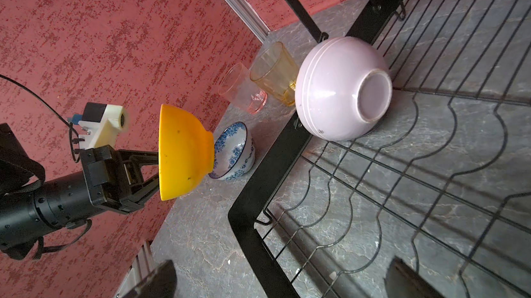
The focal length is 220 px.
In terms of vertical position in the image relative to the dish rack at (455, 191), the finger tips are further down.
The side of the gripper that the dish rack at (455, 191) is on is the right.
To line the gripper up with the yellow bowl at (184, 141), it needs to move 10 centimetres left.
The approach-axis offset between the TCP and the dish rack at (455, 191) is 9 centimetres.
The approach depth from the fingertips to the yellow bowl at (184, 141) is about 16 centimetres.
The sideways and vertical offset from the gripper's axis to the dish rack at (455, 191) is 16 centimetres right and 3 centimetres down.
